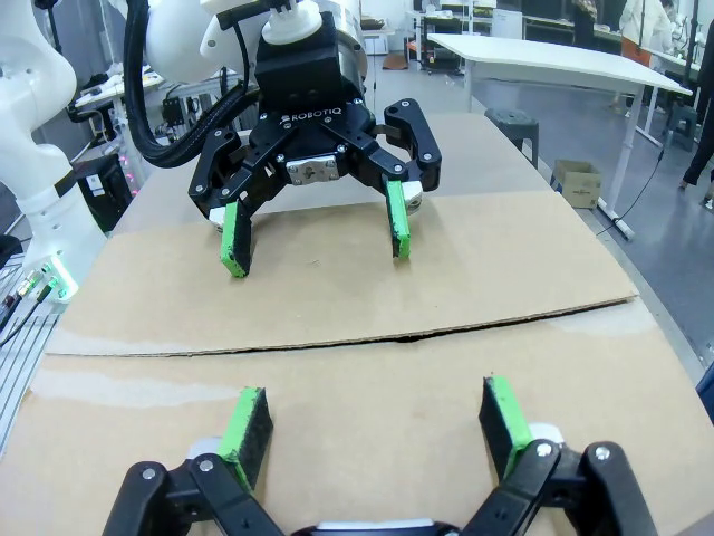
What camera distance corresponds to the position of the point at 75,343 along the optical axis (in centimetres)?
19.4

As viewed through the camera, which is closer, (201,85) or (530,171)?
(530,171)

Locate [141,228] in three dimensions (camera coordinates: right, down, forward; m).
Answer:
(-0.283, -0.065, 0.470)

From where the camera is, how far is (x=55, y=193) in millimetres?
473

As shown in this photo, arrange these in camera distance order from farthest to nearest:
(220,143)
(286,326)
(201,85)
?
1. (201,85)
2. (220,143)
3. (286,326)

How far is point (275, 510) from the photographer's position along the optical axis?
12.8 centimetres

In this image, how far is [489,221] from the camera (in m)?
0.251

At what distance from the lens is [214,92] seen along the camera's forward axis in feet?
5.519

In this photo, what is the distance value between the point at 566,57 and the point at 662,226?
4.026ft

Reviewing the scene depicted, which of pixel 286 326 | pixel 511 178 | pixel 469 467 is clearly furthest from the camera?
pixel 511 178

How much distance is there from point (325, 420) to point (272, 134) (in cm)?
17.4

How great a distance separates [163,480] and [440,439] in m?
0.100

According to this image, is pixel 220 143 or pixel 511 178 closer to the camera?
pixel 220 143

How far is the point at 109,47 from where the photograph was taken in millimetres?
3133

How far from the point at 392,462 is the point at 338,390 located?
0.043 meters

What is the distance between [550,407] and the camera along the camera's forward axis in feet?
0.460

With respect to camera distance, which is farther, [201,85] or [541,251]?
[201,85]

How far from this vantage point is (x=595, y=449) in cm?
8.2

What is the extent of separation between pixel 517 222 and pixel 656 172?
3.088 metres

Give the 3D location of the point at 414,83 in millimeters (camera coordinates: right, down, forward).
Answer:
(576, -1993, 3757)

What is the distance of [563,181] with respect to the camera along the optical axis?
6.499 feet

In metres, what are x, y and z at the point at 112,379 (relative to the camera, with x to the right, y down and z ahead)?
(-0.126, 0.052, 0.175)
